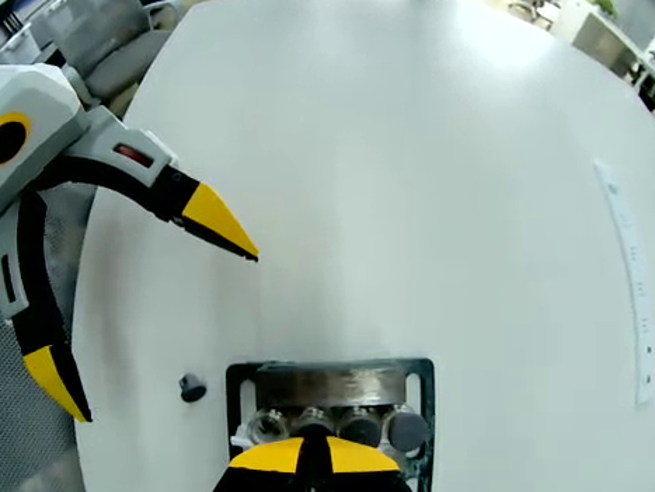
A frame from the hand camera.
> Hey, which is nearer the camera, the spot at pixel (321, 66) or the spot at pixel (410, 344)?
The spot at pixel (410, 344)
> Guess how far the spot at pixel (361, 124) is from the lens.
About 10.1 inches
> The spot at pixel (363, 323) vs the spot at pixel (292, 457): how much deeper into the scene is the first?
About 4.6 inches
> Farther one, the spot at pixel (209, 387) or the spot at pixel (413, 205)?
The spot at pixel (413, 205)
